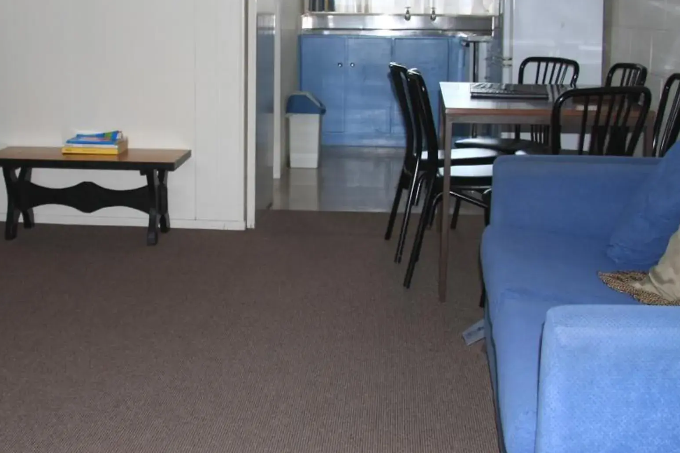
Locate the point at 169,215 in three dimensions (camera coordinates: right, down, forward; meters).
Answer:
(-0.89, -0.05, 5.16)

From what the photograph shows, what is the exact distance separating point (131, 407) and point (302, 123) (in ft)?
14.7

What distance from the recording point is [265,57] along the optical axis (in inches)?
221

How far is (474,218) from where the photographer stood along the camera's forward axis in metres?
5.49

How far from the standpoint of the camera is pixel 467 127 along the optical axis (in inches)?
293

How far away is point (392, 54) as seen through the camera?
8.05 meters

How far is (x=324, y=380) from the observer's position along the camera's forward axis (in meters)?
3.09

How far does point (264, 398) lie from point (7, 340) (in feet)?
3.31

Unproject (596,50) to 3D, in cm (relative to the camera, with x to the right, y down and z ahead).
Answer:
(134, -93, 537)

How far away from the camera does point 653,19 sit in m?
4.50

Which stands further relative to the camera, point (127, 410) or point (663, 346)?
point (127, 410)

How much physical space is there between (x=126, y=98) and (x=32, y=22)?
0.63 metres

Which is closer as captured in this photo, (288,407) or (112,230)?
(288,407)

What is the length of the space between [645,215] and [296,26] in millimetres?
5275

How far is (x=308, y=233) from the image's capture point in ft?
16.5

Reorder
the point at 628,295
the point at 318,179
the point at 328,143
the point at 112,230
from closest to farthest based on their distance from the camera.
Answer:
the point at 628,295 < the point at 112,230 < the point at 318,179 < the point at 328,143

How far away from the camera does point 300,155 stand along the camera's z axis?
23.6ft

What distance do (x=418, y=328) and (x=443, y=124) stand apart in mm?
782

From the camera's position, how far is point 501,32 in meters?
5.82

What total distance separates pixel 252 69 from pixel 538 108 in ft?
5.92

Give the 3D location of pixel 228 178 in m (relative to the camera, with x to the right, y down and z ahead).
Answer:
(-0.57, -0.25, 5.08)

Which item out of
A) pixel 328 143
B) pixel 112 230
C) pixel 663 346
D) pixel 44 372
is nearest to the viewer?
pixel 663 346

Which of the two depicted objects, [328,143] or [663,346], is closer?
[663,346]
